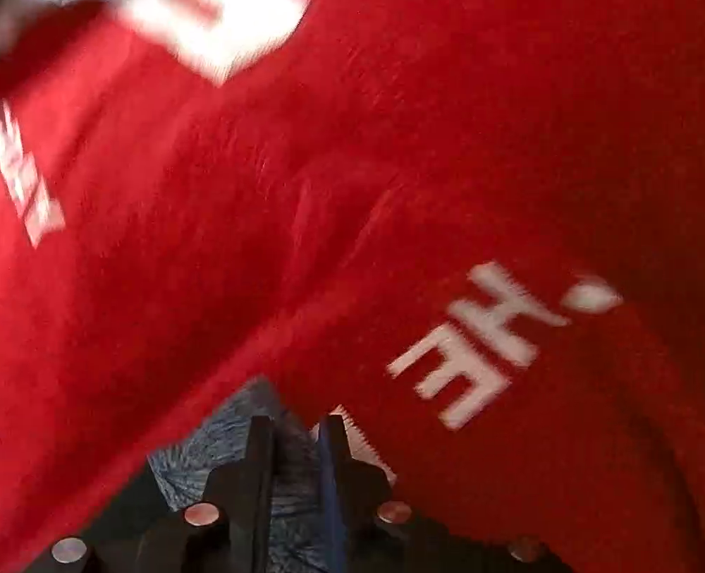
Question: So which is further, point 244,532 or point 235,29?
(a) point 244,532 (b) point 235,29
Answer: (b) point 235,29

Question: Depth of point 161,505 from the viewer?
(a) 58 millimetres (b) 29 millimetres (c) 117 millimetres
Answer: (c) 117 millimetres

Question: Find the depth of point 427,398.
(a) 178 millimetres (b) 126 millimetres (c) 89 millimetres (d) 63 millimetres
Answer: (b) 126 millimetres

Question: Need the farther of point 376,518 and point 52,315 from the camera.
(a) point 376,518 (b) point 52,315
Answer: (b) point 52,315

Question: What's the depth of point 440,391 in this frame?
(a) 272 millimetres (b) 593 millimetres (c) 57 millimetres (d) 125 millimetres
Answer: (d) 125 millimetres

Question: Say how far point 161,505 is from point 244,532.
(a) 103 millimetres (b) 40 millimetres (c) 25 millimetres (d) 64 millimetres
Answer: (d) 64 millimetres

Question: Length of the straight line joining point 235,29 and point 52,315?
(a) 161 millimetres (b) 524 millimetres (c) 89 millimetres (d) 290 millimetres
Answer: (a) 161 millimetres

